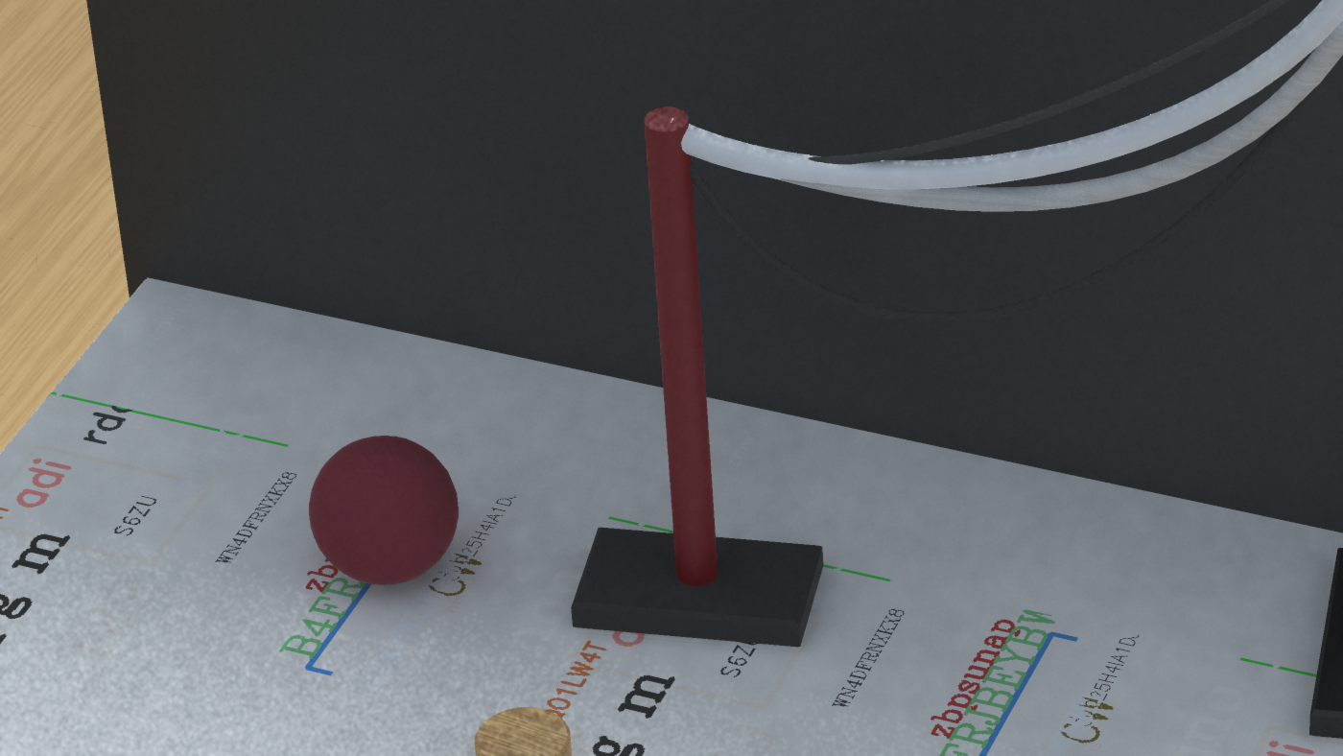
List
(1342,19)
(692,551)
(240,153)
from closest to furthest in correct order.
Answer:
(1342,19) → (692,551) → (240,153)

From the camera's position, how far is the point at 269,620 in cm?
239.3

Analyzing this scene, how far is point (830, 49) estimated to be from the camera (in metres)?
2.36

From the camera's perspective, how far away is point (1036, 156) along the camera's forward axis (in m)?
2.20

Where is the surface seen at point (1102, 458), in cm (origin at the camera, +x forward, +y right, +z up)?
(243.1, 19.5, -3.6)

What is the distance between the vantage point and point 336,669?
93.06 inches

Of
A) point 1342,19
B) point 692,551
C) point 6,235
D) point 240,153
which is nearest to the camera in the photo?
point 1342,19

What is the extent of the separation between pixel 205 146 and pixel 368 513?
0.26 meters

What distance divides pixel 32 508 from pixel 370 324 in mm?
199

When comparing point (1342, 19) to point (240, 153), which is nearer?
point (1342, 19)

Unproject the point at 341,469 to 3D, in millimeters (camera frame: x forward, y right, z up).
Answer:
(2376, -146, -40)

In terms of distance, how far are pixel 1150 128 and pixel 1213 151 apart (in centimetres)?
2.7

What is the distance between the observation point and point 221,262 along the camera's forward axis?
2.58 m

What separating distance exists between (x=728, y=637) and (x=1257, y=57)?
0.35m

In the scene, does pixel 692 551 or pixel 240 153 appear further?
pixel 240 153

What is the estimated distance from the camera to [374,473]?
236.9 centimetres

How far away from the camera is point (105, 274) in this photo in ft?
13.47

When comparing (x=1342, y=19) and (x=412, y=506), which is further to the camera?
(x=412, y=506)

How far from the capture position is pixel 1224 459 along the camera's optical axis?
2403 mm

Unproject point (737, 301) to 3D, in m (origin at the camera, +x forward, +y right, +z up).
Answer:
(2.465, 0.030, 0.035)

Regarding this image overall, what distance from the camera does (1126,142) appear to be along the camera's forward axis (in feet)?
7.18

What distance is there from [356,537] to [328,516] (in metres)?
0.02

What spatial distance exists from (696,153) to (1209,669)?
32.7cm
